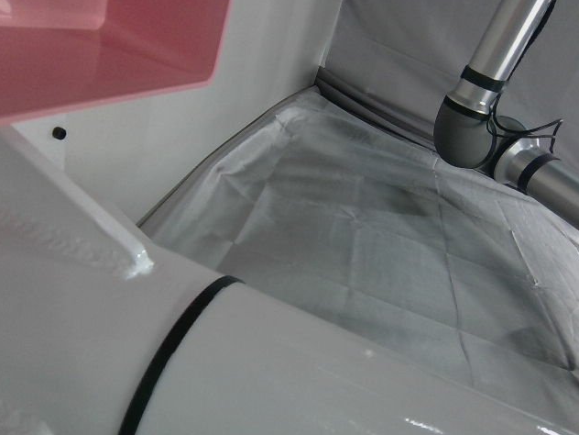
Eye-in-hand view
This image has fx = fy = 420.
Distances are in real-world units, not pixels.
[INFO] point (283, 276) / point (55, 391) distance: 17.2 in
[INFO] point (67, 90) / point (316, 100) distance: 40.8 in
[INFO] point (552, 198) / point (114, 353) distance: 33.6 in
